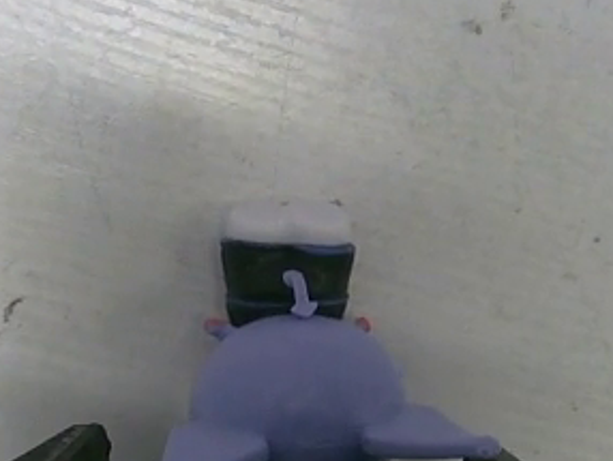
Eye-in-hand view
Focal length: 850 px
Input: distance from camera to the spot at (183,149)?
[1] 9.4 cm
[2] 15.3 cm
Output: 2
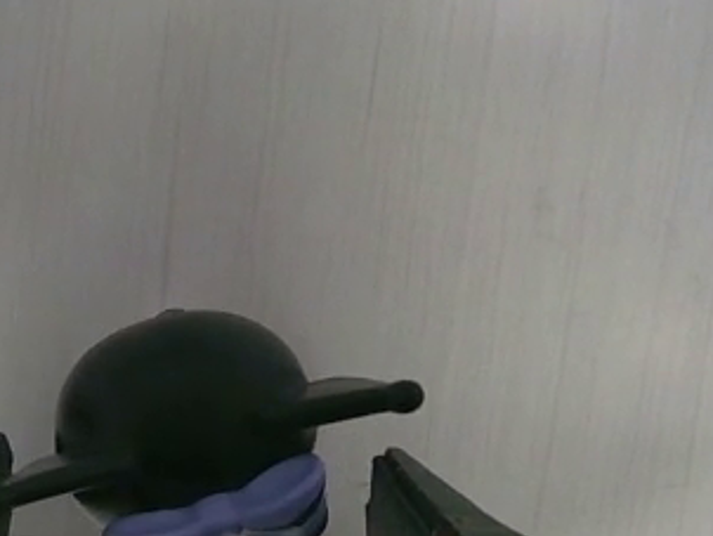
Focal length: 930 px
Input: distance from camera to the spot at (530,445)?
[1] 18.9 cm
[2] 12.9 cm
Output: 1
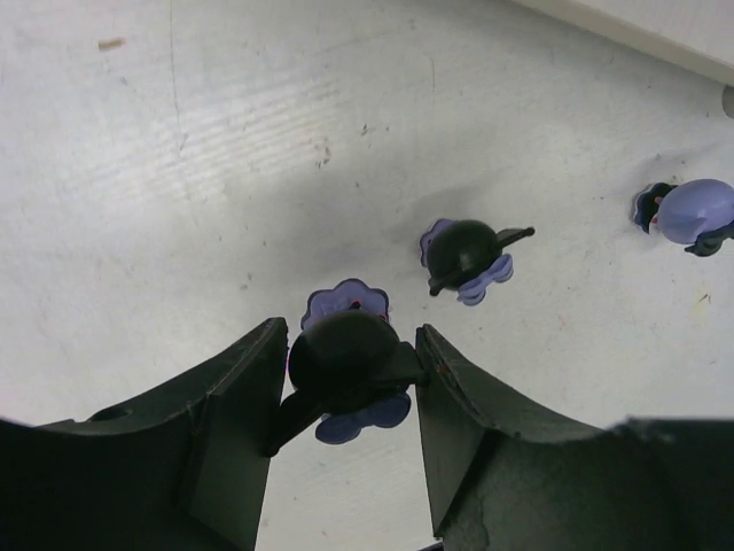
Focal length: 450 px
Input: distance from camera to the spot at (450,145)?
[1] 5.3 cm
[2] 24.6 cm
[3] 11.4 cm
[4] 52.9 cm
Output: 2
